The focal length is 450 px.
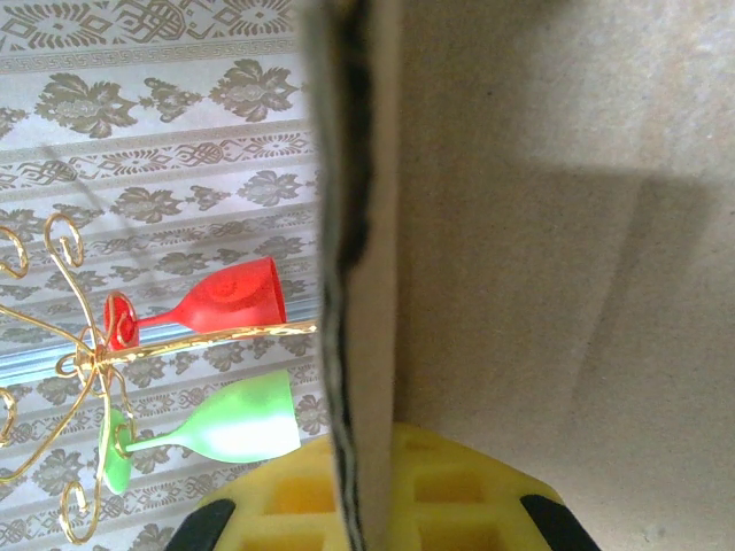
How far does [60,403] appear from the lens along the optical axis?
739 mm

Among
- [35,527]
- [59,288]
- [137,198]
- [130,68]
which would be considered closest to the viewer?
[130,68]

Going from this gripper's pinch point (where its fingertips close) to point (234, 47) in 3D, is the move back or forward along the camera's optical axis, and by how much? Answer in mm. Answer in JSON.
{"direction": "forward", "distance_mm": 250}

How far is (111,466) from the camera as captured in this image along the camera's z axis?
38.9cm

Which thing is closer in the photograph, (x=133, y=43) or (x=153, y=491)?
(x=133, y=43)

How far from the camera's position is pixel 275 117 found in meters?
0.419

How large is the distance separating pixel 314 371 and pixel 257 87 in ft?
1.763

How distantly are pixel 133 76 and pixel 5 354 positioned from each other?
627mm

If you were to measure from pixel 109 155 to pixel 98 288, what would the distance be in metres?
0.281

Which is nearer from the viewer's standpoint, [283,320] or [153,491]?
[283,320]

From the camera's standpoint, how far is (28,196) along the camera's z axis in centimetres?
43.2

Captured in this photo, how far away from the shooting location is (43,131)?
371 mm

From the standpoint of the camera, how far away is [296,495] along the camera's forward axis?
2.82 inches

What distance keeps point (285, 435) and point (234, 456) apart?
0.177 feet

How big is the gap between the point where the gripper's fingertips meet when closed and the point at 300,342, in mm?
747

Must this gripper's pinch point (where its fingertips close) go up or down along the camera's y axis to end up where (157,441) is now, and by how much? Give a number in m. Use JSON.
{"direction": "down", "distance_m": 0.122}

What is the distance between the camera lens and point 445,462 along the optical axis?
73mm

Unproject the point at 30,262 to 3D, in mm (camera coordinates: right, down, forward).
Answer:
(-406, -15, 529)

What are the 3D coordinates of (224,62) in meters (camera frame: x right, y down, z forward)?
(-0.116, -0.169, 0.354)

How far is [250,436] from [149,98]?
30.6 cm

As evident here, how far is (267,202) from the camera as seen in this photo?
53.5cm

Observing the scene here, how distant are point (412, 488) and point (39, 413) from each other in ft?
2.899

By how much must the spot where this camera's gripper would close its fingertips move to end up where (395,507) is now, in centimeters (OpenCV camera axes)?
(0.2, -0.3, -3.1)

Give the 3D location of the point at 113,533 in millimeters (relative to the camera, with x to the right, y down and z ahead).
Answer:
(-390, 390, 670)

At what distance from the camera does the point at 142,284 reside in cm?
63.7

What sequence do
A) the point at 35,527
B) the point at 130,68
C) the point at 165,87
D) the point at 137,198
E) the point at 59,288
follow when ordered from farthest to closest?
the point at 35,527
the point at 59,288
the point at 137,198
the point at 165,87
the point at 130,68
